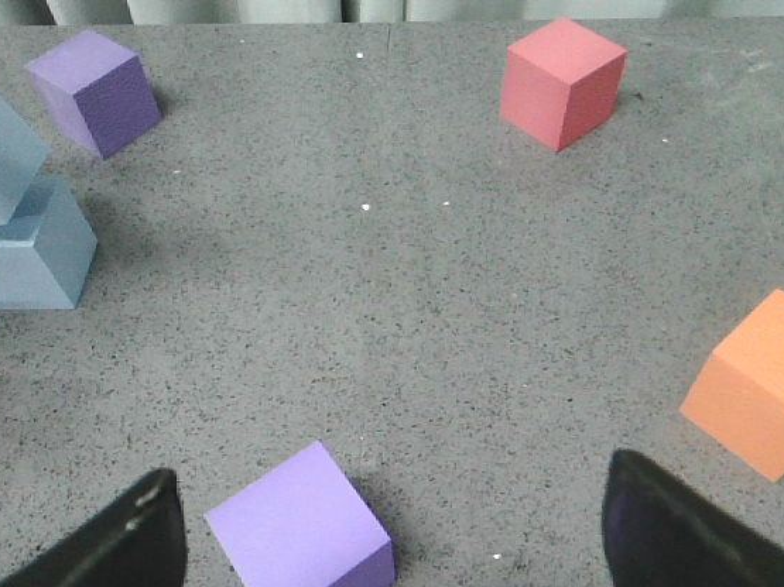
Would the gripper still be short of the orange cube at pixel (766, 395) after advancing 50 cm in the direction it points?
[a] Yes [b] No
b
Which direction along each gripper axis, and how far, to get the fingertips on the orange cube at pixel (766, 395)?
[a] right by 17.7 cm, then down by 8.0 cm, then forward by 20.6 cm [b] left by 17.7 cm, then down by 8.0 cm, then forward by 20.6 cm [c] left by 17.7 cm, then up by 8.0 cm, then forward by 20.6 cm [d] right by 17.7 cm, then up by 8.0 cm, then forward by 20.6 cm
a
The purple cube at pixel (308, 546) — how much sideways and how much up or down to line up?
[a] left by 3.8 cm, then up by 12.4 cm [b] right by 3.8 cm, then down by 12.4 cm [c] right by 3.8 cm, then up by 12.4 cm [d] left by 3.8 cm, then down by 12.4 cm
d
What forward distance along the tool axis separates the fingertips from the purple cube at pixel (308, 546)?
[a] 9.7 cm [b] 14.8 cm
b
